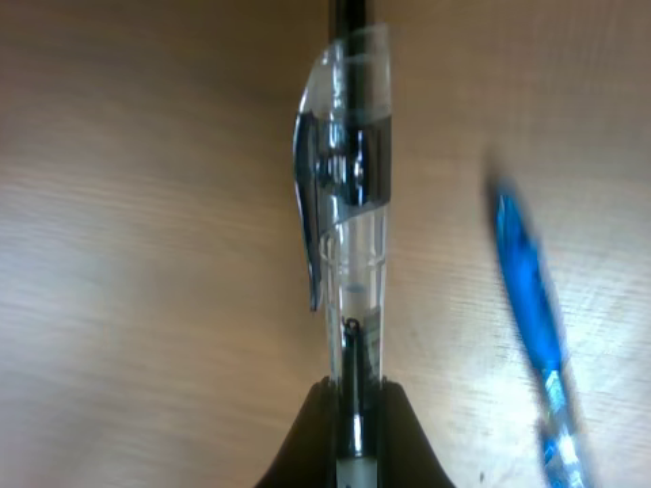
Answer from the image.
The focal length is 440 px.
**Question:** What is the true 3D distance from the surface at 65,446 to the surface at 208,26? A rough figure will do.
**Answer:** 18 cm

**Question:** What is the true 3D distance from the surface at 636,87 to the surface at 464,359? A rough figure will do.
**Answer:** 9 cm

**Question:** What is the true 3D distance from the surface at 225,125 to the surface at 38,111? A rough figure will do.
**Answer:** 5 cm

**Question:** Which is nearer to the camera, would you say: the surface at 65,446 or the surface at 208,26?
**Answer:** The surface at 208,26

